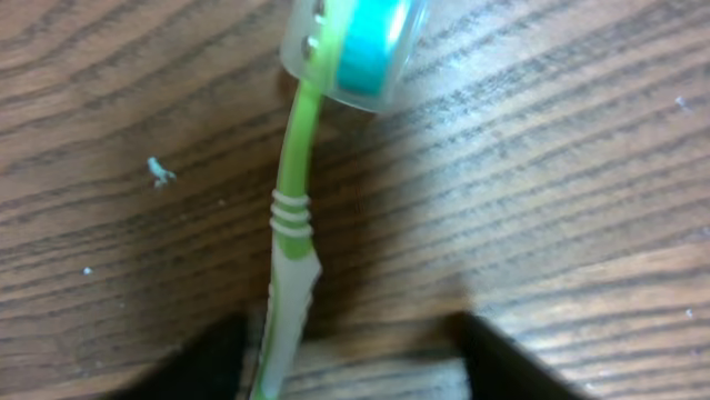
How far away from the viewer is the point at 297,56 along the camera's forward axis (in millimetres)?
84

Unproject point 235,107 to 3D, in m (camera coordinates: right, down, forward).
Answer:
(-0.030, -0.023, 0.091)

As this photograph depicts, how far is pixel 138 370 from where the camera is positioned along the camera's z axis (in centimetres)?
10.5

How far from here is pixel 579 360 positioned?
10.1cm

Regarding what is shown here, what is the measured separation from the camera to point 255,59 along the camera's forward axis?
8.9 cm

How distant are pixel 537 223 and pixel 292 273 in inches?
2.54

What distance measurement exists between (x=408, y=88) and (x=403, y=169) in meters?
0.02

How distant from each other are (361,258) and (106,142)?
0.240ft

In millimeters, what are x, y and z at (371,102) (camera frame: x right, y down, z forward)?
(4, -23, 85)

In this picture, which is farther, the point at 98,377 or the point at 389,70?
the point at 98,377

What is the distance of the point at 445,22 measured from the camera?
3.38 inches

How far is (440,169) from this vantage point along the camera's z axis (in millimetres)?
92

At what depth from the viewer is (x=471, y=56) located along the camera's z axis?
3.43 inches

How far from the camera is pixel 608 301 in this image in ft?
0.32

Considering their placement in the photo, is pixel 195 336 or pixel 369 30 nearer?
pixel 369 30

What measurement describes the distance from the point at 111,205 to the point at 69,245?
0.02m

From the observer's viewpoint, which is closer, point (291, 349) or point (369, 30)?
point (369, 30)

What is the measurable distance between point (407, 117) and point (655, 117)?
62 millimetres

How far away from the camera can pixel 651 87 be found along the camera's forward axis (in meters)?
0.09

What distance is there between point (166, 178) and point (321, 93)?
47 mm

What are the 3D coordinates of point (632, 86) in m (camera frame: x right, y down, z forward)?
(0.068, -0.028, 0.087)
